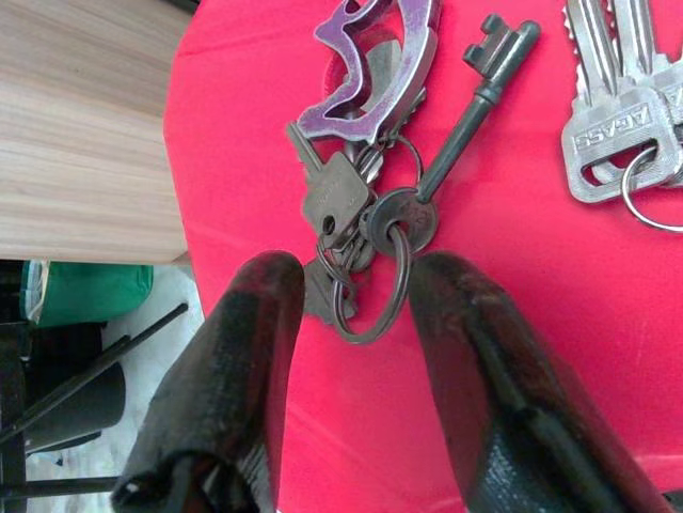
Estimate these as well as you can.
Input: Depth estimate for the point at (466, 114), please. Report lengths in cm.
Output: 9.9 cm
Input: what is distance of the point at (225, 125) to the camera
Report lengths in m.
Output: 0.205 m
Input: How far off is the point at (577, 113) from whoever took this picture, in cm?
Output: 8.8 cm
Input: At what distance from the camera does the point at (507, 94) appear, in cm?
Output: 10.2 cm
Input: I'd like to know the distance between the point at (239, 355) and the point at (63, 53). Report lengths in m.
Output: 0.513 m
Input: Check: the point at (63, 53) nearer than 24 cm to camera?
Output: No
